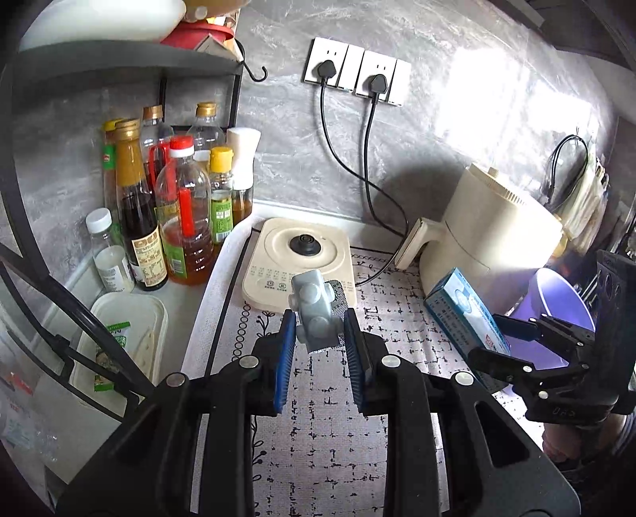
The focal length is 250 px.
**Question:** Tell me the distance from the viewpoint to the blister pack near 316,315.
**Answer:** Looks like 11.9cm.

**Question:** what depth is the worktop near 326,437 at
**Answer:** The camera is 22.0cm from the worktop near 326,437.

**Question:** The point at 304,205: how much farther than the point at 273,357?
**Answer:** 41.7cm.

**Question:** the depth at the white tray near 140,311?
**Answer:** Approximately 26.5cm.

**Question:** Quick one: depth of the point at 470,303?
**Answer:** Roughly 17.0cm.

**Question:** Tell me whether the point at 307,157 is closer to the camera than the point at 343,354. (Y/N)
**Answer:** N

**Question:** I'd like to know the distance between the blister pack near 316,315 and the worktop near 326,437.
**Answer:** Just about 20.2cm.

